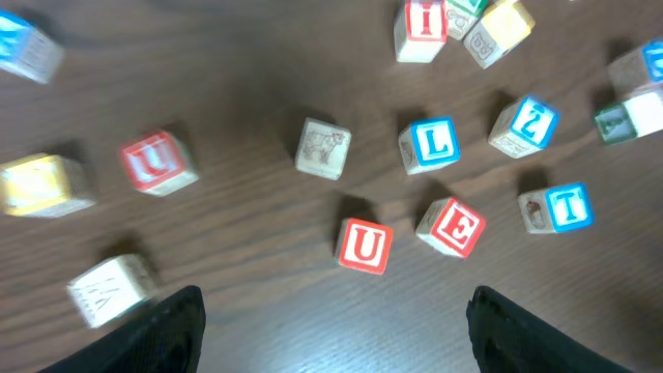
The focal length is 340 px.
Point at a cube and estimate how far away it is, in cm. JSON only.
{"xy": [429, 146], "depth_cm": 23.0}
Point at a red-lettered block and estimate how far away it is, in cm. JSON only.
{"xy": [365, 238], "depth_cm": 21.6}
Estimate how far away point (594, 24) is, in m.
0.296
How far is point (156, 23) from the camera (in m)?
0.252
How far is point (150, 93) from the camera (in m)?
0.244
